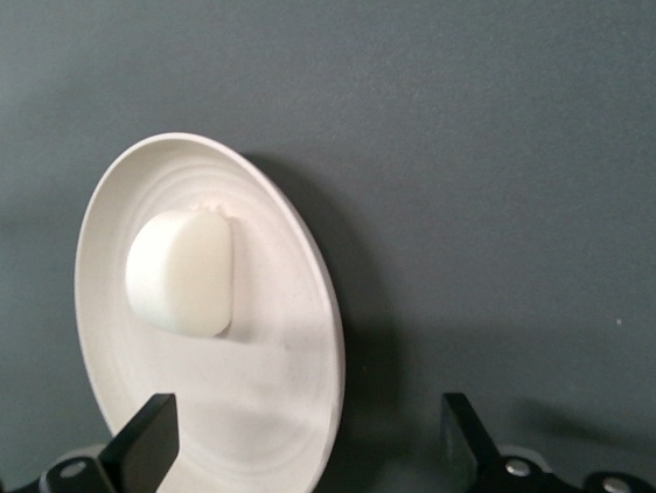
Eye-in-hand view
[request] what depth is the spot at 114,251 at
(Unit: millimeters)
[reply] about 268 mm
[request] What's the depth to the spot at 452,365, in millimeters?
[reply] about 173 mm
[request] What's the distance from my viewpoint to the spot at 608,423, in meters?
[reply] about 0.145 m
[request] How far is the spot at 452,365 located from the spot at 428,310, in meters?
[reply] about 0.023 m
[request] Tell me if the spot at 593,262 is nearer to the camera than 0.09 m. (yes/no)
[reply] no
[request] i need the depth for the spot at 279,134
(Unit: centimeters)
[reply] about 21.1 cm
